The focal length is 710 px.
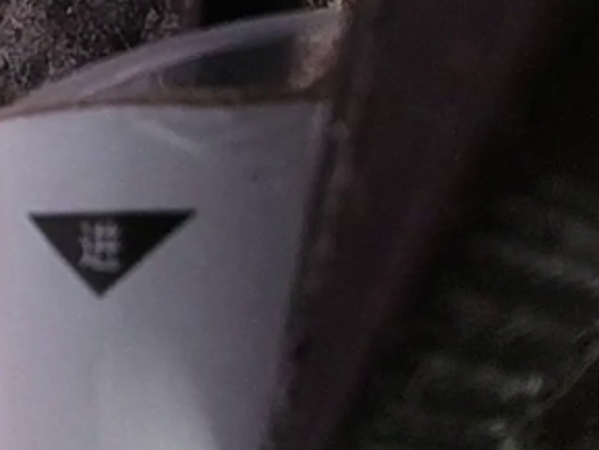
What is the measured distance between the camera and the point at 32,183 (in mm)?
53

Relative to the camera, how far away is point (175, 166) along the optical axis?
0.049 meters

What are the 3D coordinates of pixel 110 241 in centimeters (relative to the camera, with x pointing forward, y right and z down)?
(5.0, -1.4, 0.1)

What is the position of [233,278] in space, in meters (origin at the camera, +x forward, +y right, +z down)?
(0.049, -0.005, 0.004)

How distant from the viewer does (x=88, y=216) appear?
51 mm

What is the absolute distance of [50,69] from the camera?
20.9 centimetres

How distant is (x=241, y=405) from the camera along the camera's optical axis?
0.160ft

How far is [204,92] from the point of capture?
1.94 inches

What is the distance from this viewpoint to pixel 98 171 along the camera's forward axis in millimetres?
51

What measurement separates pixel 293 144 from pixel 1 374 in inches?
1.27

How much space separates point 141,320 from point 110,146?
0.013m

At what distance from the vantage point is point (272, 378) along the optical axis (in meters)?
0.049

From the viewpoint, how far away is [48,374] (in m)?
0.052

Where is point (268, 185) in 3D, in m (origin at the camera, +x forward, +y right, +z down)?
(0.049, -0.002, -0.003)
